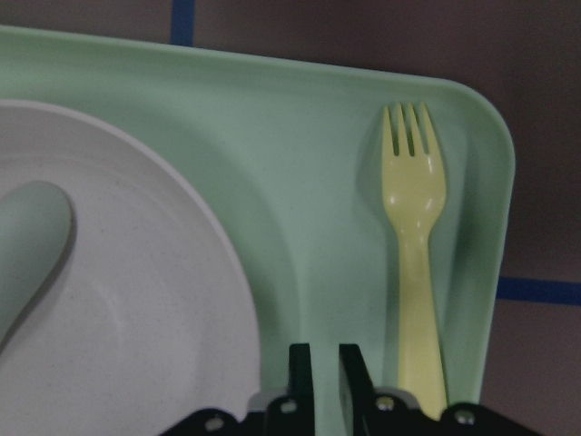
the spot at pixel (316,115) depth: 18.5 centimeters
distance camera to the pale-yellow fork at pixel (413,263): 17.9 centimeters
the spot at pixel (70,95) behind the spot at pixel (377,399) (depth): 7.3 centimeters
